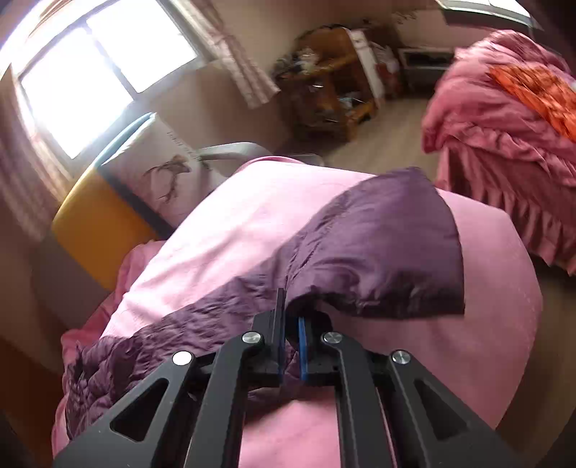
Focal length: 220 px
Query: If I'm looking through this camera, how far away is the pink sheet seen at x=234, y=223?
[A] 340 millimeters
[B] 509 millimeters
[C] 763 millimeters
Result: A
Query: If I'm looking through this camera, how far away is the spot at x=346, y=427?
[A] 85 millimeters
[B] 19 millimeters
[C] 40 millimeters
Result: C
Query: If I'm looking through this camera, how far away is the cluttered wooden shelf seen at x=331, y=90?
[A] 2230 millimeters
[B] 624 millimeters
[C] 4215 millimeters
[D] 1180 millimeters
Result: D
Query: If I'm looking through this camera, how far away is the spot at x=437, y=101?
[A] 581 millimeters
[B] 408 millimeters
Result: B
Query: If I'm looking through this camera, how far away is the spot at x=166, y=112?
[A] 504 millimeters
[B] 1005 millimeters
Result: B
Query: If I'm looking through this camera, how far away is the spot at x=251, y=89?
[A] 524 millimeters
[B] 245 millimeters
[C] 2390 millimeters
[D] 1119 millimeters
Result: D
